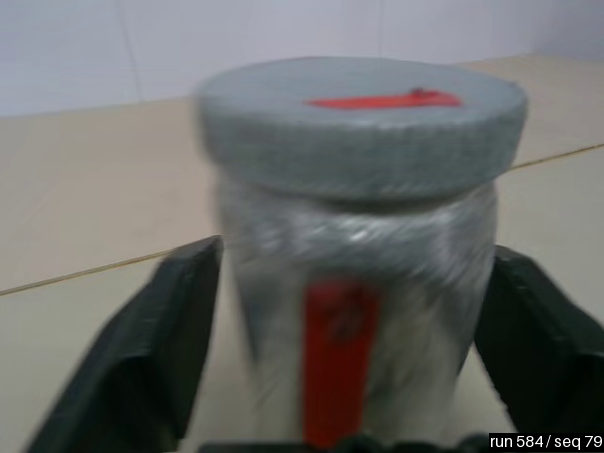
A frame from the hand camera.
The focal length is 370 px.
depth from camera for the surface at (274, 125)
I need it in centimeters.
5.0 cm.

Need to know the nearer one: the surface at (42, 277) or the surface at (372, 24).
The surface at (42, 277).

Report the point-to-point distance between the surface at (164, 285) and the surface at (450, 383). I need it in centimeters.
5.9 cm.

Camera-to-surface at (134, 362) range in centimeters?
6.3 cm.

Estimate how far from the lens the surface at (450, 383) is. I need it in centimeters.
7.3 cm.

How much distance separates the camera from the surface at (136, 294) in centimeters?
6.2 cm.

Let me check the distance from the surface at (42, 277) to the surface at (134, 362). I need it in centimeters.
17.8 cm.

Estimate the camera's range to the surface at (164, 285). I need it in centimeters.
7.2 cm.

